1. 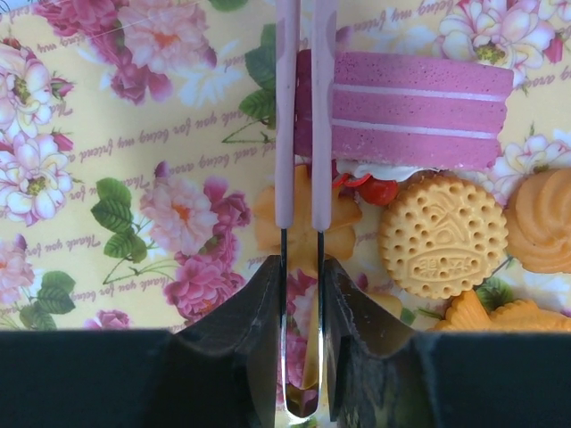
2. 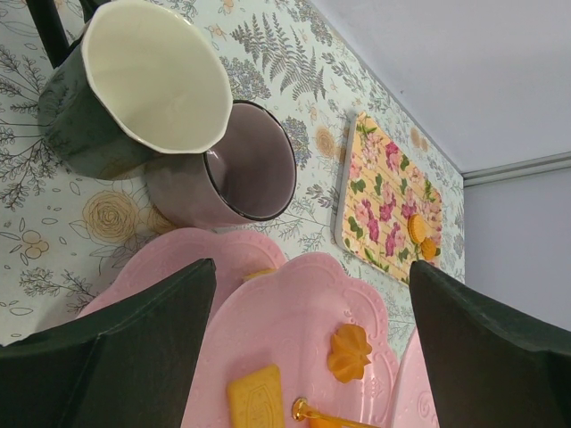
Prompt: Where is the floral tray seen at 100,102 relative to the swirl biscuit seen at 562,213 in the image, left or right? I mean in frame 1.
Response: left

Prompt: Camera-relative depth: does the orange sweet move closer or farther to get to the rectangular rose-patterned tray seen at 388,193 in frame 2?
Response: farther

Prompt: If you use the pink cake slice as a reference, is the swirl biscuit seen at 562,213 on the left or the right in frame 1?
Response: right

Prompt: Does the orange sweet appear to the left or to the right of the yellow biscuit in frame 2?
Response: right

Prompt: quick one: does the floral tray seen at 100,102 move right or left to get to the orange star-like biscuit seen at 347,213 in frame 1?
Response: right

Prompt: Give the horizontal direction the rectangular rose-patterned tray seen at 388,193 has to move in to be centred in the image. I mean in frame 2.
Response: left

